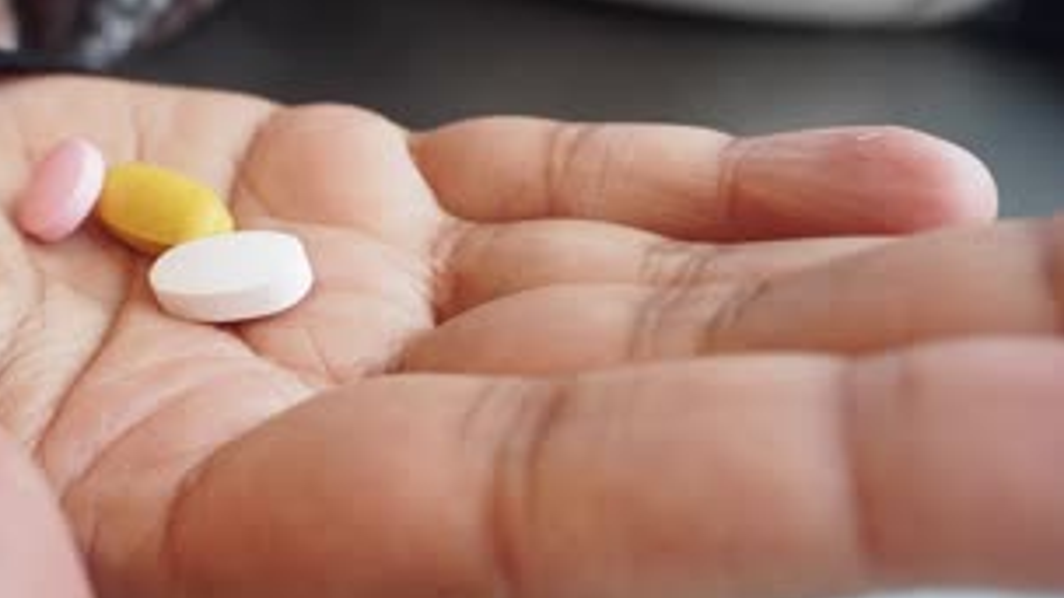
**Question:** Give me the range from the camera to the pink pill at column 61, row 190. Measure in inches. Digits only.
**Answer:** 10.0

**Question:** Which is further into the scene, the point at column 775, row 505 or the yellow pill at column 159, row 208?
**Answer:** yellow pill at column 159, row 208

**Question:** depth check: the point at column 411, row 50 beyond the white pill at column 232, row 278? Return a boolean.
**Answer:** True

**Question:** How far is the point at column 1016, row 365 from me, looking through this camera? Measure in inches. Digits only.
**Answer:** 6.8

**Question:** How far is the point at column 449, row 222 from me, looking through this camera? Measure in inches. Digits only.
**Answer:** 9.9

